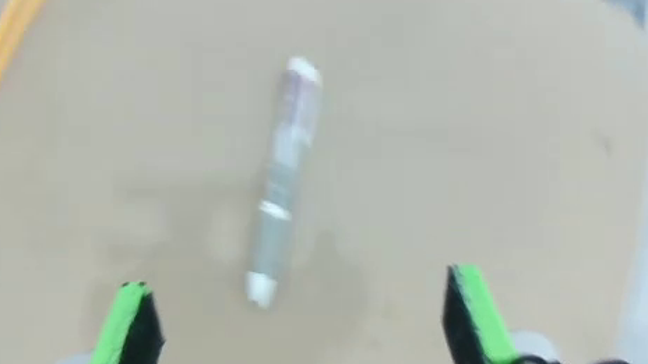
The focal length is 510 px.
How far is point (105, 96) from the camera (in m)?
0.27
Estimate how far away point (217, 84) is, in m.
0.28
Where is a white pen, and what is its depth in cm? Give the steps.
Position in the image: (293, 137)
Edges: (260, 305), (307, 62)
Size in pixels = sqrt((307 - 260)**2 + (305 - 62)**2) = 248 px
True size ~ 14.2 cm
Depth = focal length * true size / size in pixels = 510 * 14.2 / 248 = 29.2 cm
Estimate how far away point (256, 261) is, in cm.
27.9
